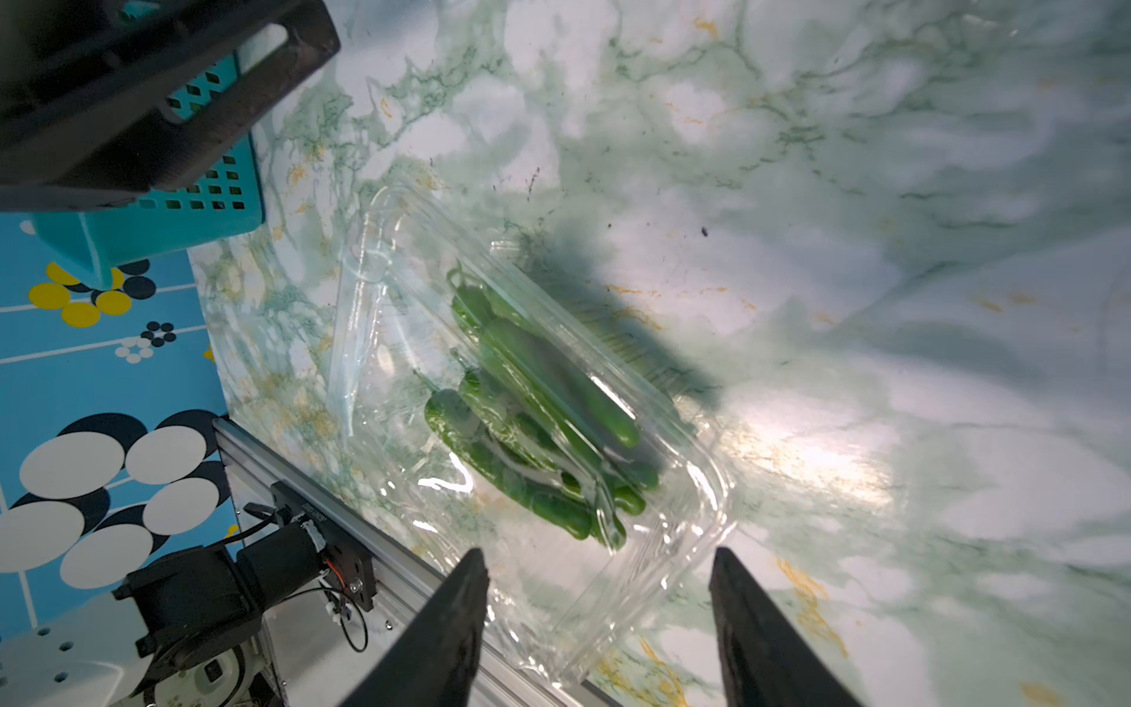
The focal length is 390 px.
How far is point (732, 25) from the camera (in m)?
0.129
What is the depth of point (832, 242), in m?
0.128
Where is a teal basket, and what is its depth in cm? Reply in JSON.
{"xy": [166, 222], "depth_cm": 28.0}
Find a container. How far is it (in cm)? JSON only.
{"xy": [504, 428], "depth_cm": 17.2}
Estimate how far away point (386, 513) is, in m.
0.340
